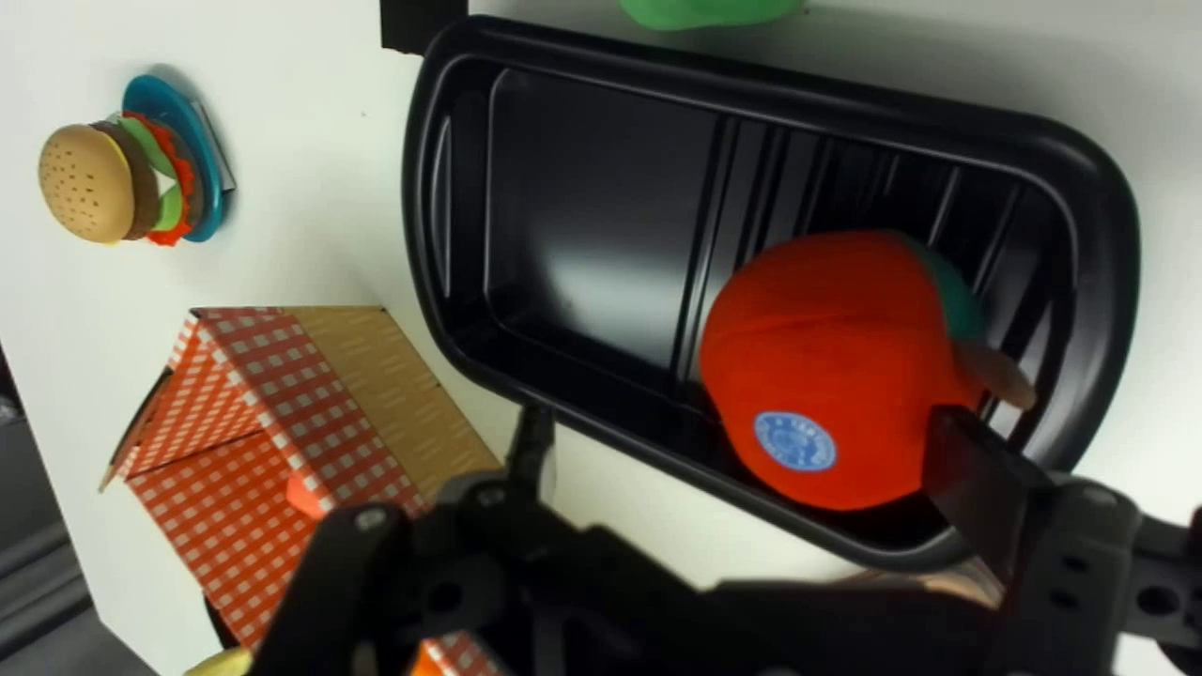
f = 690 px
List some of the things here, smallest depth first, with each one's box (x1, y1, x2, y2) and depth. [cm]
black baking tray: [403, 17, 1139, 570]; 28.4 cm
red checkered box: [114, 308, 497, 674]; 31.2 cm
yellow object: [39, 125, 135, 243]; 37.6 cm
toy hamburger: [39, 76, 233, 246]; 39.6 cm
blue toy plate: [122, 75, 224, 242]; 41.0 cm

